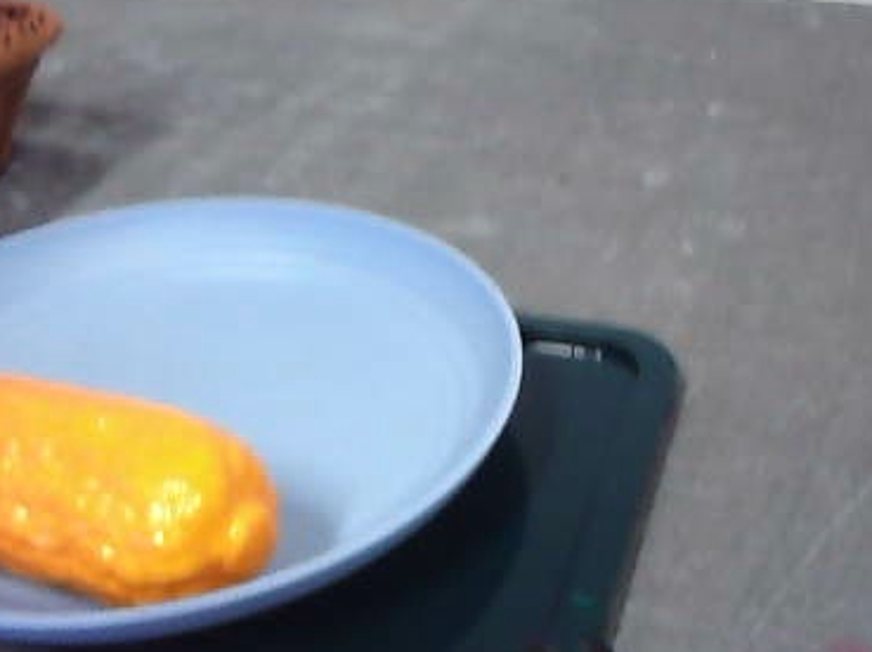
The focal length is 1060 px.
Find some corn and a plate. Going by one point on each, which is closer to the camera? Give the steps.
Corn: pixel (119, 499), depth ≈ 23.4 cm
Plate: pixel (339, 336), depth ≈ 35.5 cm
Compare the depths: 23.4 < 35.5
Closer: corn
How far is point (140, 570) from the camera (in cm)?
23.1
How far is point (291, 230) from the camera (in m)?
0.378
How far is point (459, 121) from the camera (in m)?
0.518
